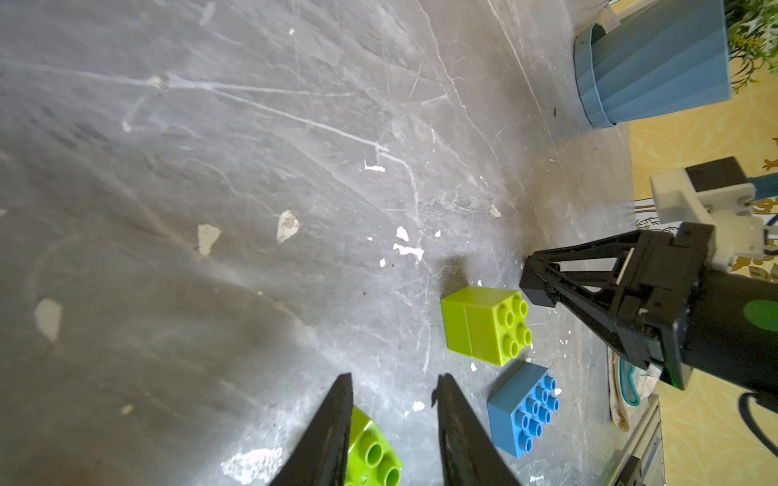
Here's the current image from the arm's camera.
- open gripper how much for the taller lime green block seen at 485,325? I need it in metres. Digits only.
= 0.048
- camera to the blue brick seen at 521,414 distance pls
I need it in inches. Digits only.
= 7.5
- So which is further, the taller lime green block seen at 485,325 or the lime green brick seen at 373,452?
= taller lime green block
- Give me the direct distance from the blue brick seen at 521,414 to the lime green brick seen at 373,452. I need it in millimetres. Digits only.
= 127
